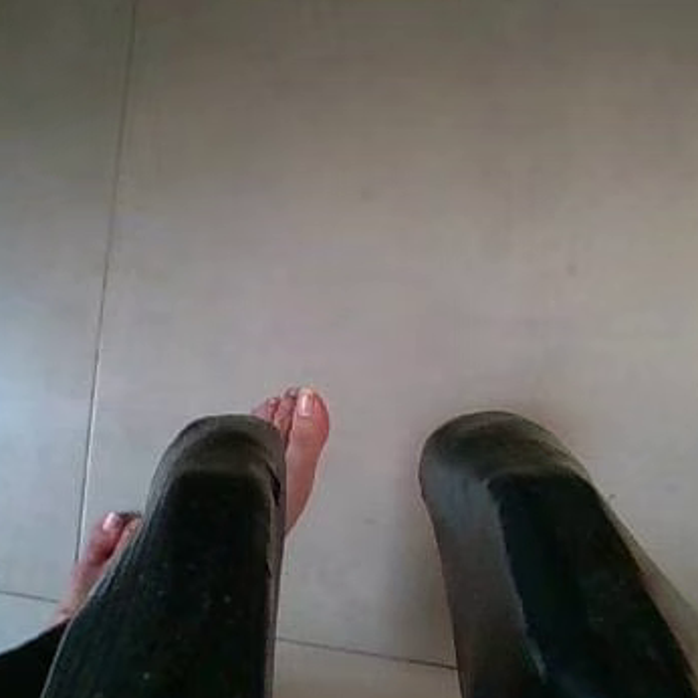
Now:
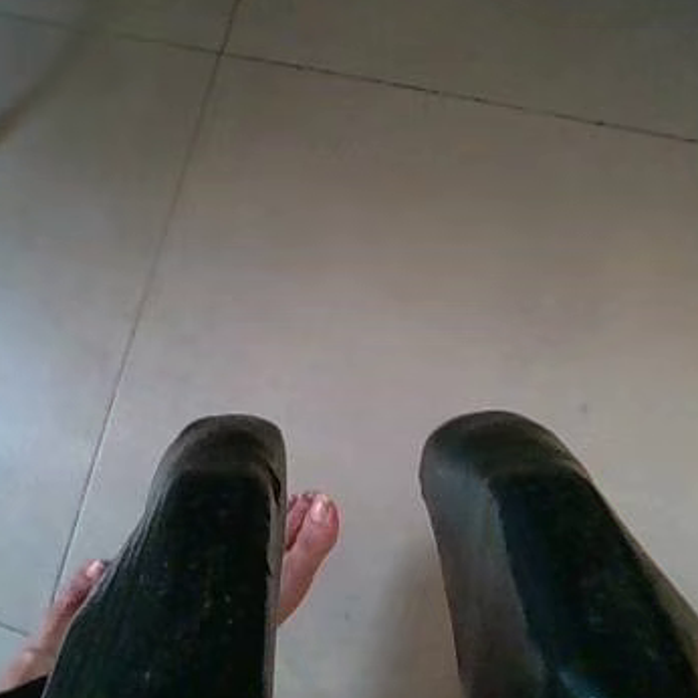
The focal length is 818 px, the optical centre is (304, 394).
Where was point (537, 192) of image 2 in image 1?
[486, 59]
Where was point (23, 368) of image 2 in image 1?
[2, 341]
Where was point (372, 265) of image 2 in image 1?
[331, 167]
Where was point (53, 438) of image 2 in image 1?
[46, 405]
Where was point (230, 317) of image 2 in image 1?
[199, 249]
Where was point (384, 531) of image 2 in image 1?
[392, 433]
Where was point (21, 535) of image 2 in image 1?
[34, 507]
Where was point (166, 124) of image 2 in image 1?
[96, 65]
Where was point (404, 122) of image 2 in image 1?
[337, 13]
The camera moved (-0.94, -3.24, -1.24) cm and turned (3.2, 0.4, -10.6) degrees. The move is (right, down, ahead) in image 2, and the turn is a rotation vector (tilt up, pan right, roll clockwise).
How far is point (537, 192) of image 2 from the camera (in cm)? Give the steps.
Same point in image 1: (486, 59)
Lens distortion: small
With the camera's turn undone = (486, 59) rotated by (-3.2, -0.4, 10.6) degrees = (530, 149)
Shift in y = 149 - 192 = -43 px
Pixels from centre = 149 - 394 = -245 px
Depth = (focal length · move down - pixels from centre · move ahead) / shift = (818 · (-3.24) - (-245) · (-1.24)) / (-43) = (-2650.32 - 303.8) / (-43) = -2954.12 / (-43) = 68.7 cm
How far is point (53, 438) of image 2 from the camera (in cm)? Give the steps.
Same point in image 1: (46, 405)
Lens distortion: small
With the camera's turn undone = (46, 405) rotated by (-3.2, -0.4, 10.6) degrees = (38, 402)
Shift in y = 402 - 438 = -36 px
Pixels from centre = 402 - 394 = 8 px
Depth = (focal length · move down - pixels from centre · move ahead) / shift = (818 · (-3.24) - 8 · (-1.24)) / (-36) = (-2650.32 - (-9.92)) / (-36) = -2640.4 / (-36) = 73.3 cm
